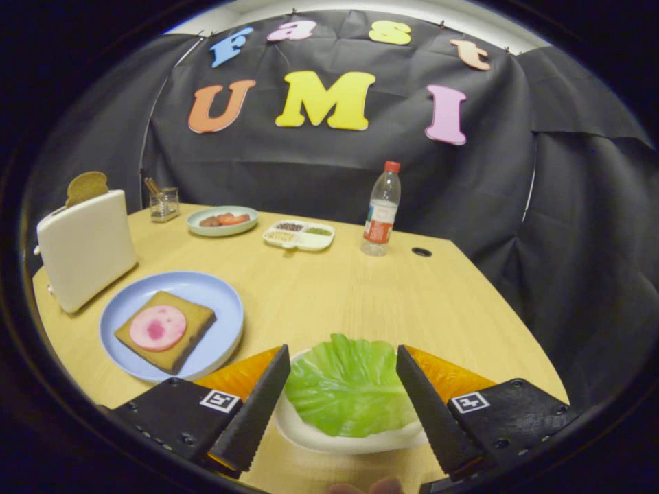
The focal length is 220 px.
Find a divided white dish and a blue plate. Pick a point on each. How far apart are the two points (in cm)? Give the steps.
Divided white dish: pixel (299, 235), depth ≈ 52.3 cm
Blue plate: pixel (209, 295), depth ≈ 25.4 cm
Offset in the image plane ≈ 13.4 cm
Depth offset = 52.3 - 25.4 = 26.9 cm
Distance = √(offset in the image plane² + depth offset²) = √(13.4² + 26.9²) = 30.1 cm
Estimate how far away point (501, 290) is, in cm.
79.5
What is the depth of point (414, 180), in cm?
76.3
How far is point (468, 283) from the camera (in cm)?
43.5
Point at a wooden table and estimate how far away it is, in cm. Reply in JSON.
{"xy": [347, 287], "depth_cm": 36.0}
